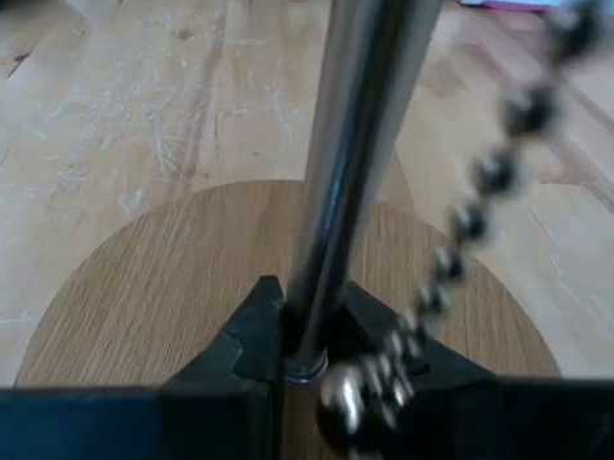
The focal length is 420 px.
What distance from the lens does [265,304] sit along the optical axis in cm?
8.4

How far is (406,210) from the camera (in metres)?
0.212

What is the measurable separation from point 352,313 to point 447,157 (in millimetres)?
195

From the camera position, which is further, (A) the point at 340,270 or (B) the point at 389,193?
(B) the point at 389,193

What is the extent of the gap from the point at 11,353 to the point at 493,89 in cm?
34.3

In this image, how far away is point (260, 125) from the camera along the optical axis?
253 mm

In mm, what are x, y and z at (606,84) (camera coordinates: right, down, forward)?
(240, -117, 356)

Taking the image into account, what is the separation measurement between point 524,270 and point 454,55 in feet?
0.798

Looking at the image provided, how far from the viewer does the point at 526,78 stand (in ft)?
1.143

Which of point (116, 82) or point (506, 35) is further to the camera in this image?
point (506, 35)

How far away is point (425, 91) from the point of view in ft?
1.017

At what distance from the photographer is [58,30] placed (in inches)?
12.81

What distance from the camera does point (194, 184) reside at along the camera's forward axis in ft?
0.677

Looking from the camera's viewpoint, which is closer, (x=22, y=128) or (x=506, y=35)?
(x=22, y=128)

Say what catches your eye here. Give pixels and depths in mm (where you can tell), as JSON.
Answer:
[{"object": "bead chain", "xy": [476, 219]}, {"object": "metal pole", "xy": [309, 338], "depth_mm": 96}]

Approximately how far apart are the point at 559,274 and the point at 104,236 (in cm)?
20.1

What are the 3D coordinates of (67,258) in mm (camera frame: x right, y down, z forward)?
(-100, 12, 163)

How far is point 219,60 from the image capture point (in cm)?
31.3
